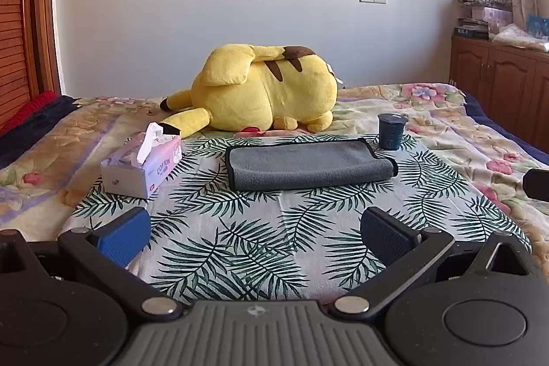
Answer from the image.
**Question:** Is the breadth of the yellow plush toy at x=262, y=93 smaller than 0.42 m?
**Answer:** yes

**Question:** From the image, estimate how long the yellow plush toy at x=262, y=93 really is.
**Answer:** 38.7 cm

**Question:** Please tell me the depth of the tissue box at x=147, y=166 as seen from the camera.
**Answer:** 47.7 cm

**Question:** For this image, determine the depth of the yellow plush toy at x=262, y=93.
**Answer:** 79.9 cm

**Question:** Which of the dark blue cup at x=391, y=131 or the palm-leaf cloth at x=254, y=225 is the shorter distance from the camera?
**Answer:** the palm-leaf cloth

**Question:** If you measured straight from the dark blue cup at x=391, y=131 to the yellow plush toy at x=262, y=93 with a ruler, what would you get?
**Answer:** 32.6 cm

